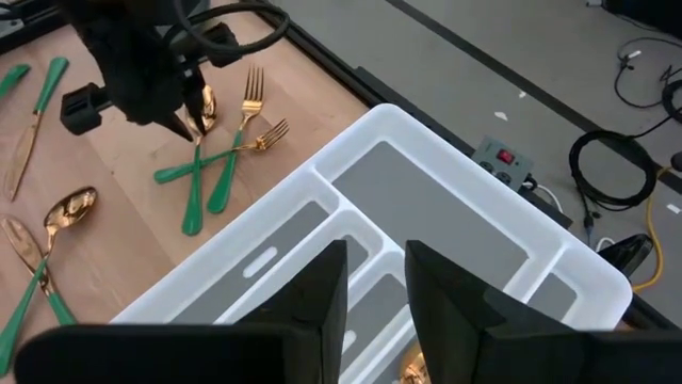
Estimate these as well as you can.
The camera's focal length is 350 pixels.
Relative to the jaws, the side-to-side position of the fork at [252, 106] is 132 millimeters left.
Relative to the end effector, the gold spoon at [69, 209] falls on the left.
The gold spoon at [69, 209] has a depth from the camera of 393 millimeters.
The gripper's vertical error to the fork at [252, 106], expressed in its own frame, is 3 millimeters up.
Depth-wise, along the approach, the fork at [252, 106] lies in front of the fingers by 373 millimeters.
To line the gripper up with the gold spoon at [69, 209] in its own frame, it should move 324 millimeters left and 99 millimeters down.
